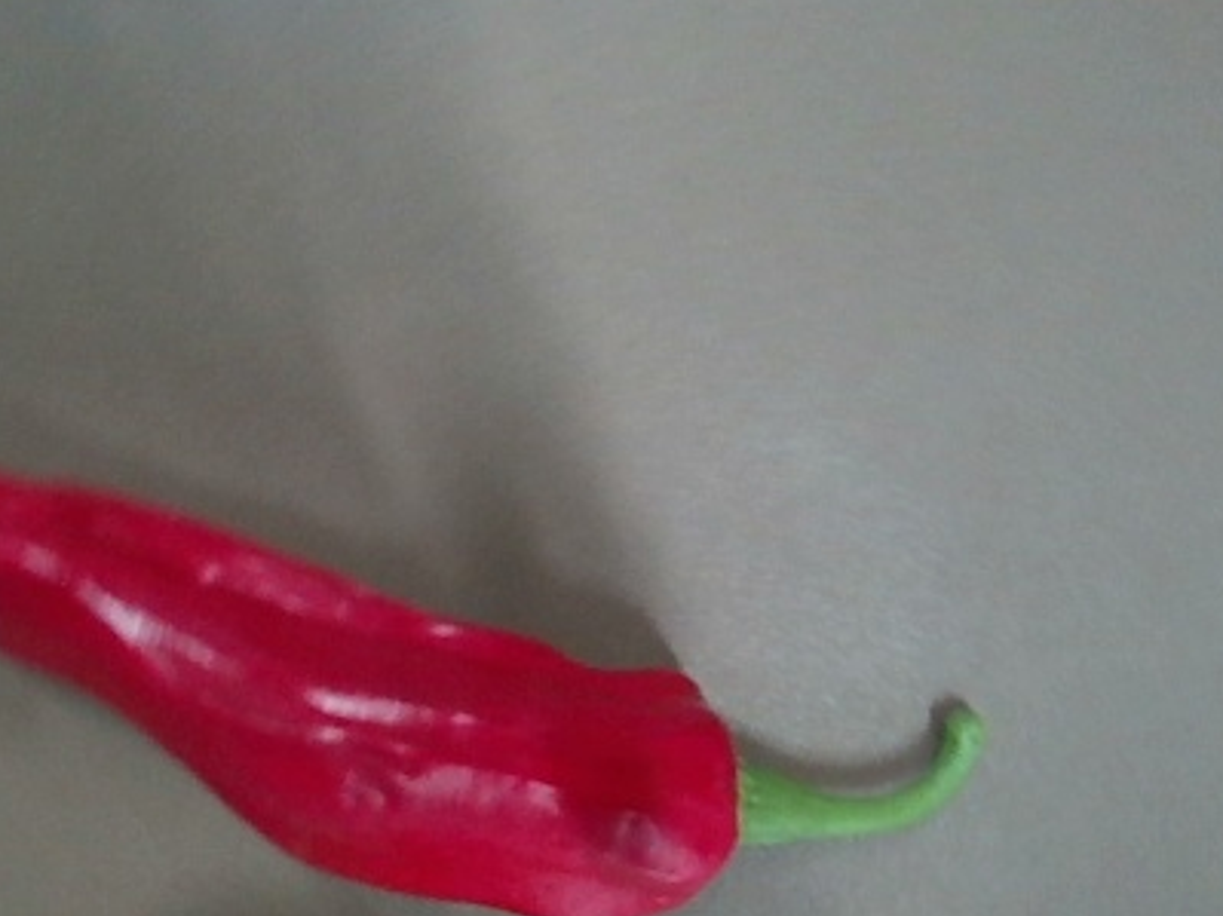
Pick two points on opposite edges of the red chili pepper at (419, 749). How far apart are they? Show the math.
Actual size ≈ 4.3 cm
Opposite edges: (385, 887), (452, 620)
Size in the image = √((452 - 385)² + (887 - 620)²) = 275 px
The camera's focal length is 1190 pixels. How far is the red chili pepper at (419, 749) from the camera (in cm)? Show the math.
Distance = focal length × actual size / size in the image = 1190 × 4.3 / 275 = 18.6 cm
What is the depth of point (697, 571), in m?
0.195
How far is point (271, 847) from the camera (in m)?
0.208
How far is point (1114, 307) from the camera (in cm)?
18.4
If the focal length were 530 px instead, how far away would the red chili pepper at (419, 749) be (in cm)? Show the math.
Distance = focal length × actual size / size in the image = 530 × 4.3 / 275 = 8.3 cm
